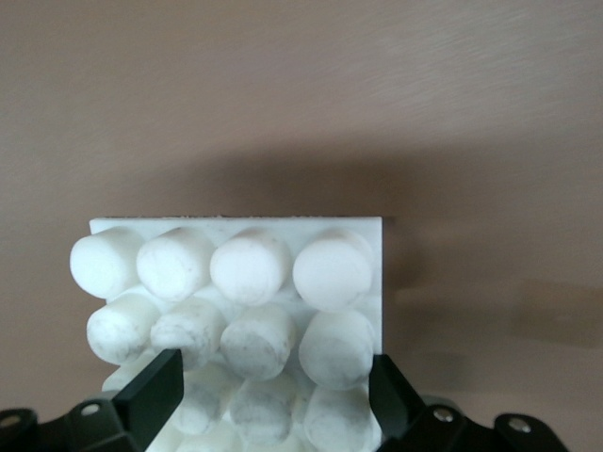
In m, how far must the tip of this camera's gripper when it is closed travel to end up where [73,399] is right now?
0.14

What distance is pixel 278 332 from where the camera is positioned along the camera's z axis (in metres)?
0.14

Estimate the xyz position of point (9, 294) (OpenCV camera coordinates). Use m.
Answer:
(-0.161, 0.037, 0.198)

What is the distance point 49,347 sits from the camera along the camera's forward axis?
0.658 ft

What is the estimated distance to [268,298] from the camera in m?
0.14

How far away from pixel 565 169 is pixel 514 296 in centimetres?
4.8

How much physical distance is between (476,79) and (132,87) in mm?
133

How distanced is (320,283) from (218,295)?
50mm

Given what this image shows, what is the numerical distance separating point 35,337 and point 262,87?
0.615ft

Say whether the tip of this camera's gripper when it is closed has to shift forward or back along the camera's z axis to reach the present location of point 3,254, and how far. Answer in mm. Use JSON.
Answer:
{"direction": "forward", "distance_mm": 28}

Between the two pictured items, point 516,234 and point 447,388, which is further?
point 447,388

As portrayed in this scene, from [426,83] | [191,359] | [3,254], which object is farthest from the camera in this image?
[3,254]

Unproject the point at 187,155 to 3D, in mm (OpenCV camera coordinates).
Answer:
(-49, -30, 152)

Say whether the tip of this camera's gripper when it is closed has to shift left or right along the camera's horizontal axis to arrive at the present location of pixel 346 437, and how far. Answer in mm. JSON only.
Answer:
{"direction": "right", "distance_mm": 27}

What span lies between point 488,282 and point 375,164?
62 mm

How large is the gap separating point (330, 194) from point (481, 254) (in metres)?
0.06

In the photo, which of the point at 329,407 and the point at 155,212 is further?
the point at 155,212

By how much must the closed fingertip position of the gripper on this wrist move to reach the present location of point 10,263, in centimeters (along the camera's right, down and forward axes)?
(-14.5, -4.1, 2.8)

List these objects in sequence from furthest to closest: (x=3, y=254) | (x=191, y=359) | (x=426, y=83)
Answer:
(x=3, y=254) → (x=191, y=359) → (x=426, y=83)

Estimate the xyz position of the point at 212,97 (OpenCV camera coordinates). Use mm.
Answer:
(-36, -51, 144)

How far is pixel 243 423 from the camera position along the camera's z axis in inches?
5.78

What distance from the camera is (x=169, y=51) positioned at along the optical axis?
5.64 inches

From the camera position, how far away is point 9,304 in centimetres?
20.0

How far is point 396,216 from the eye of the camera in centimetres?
13.9

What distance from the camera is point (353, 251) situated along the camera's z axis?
12.2 cm

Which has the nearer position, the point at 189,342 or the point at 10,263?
the point at 189,342

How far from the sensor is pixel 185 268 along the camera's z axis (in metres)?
0.14
